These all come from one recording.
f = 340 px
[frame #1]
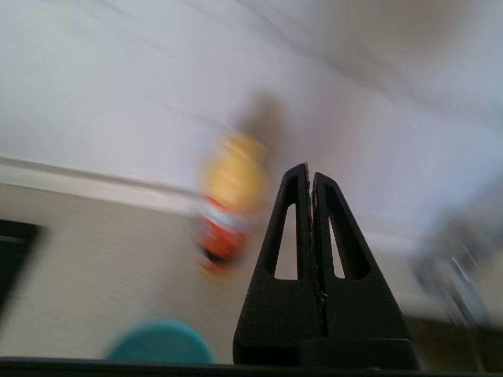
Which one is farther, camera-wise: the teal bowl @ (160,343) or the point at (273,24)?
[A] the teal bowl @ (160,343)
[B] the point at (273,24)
A
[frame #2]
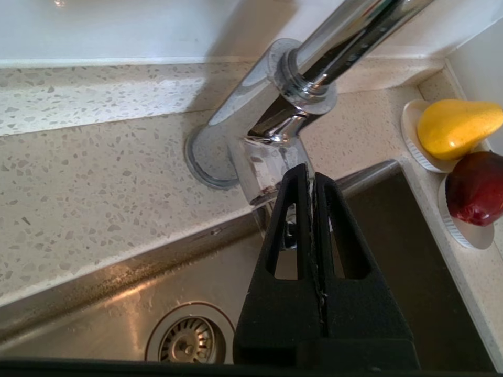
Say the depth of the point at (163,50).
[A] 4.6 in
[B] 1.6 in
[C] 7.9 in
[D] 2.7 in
C
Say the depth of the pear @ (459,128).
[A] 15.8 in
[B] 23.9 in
A
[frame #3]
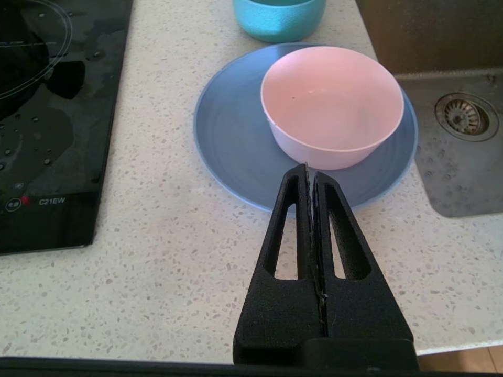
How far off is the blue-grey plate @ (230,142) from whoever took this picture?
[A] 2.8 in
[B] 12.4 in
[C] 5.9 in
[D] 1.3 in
B
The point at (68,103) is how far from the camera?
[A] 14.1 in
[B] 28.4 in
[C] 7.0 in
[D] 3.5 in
A
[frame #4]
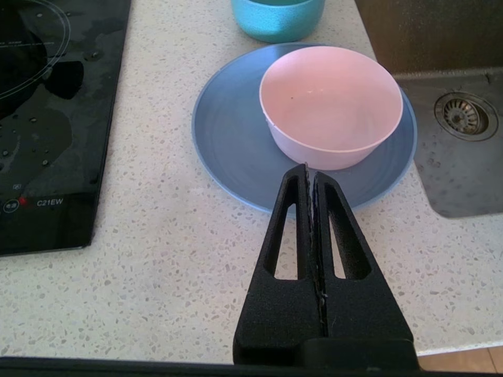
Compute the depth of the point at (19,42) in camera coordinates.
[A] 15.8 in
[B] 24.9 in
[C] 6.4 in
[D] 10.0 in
A
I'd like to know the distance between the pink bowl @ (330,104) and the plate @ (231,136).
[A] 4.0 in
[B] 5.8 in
A
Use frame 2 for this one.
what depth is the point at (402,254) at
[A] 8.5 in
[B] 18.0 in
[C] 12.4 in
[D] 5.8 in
B
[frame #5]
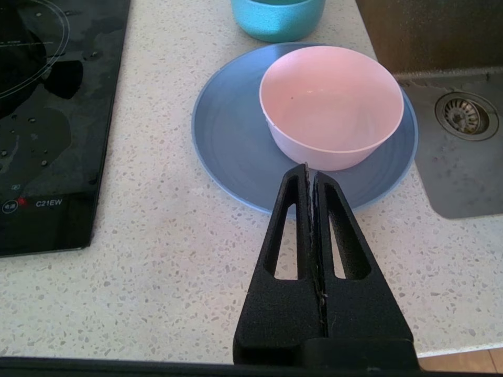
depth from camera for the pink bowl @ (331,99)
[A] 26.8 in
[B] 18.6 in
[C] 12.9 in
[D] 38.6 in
C
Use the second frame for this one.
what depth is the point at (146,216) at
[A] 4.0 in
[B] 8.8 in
B
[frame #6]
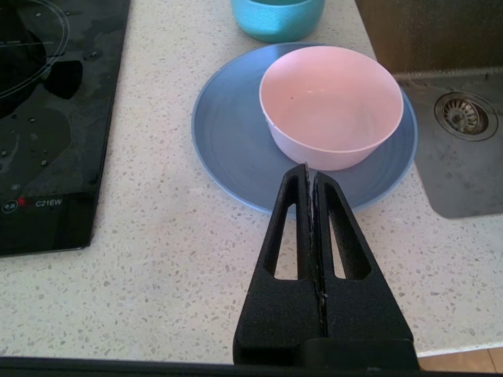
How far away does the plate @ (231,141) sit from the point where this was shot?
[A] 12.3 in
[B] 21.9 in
A
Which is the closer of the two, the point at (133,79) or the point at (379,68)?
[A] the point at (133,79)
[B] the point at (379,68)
B
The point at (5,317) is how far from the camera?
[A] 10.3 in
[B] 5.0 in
A
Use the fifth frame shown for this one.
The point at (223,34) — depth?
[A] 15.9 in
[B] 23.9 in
A
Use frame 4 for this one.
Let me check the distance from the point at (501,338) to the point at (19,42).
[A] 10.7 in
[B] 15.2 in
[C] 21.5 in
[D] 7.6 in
C
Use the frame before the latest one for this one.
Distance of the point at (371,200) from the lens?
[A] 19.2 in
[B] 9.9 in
B
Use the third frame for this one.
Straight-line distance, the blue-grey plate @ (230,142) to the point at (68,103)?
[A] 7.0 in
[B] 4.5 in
A
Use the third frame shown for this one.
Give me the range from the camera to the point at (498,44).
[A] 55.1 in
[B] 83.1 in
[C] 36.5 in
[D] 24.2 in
D
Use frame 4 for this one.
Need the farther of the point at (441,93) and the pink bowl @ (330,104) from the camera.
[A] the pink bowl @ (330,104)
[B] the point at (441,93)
B
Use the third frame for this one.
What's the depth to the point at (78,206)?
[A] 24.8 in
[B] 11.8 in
B
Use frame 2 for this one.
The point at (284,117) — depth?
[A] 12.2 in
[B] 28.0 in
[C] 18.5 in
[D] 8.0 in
D
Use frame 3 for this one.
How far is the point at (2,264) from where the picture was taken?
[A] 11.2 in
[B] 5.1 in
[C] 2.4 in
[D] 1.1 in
A
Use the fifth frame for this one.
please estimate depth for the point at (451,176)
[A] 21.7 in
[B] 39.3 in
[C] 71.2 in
A
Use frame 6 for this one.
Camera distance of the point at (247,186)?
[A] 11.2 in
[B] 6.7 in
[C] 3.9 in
A
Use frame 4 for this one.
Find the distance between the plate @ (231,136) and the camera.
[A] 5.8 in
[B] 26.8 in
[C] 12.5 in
C
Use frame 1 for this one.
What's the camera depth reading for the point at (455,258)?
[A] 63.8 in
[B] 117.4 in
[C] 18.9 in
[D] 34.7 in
C
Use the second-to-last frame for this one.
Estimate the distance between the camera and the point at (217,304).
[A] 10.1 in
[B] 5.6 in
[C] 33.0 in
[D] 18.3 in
A
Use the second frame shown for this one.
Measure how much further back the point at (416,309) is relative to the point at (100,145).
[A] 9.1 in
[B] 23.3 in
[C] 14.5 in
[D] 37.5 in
A
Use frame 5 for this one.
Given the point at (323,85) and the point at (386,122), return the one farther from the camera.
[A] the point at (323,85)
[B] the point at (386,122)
A
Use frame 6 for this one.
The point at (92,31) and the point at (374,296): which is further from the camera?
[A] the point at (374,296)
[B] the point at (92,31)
B
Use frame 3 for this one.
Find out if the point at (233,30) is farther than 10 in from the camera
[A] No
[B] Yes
B
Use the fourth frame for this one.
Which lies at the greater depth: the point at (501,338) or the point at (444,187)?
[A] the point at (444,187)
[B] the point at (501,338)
A
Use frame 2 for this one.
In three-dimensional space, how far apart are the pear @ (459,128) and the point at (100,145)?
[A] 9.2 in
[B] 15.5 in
B
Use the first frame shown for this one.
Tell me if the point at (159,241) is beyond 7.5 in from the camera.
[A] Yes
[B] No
A
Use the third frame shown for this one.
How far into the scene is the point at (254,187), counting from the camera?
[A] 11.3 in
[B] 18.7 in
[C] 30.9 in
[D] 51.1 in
A
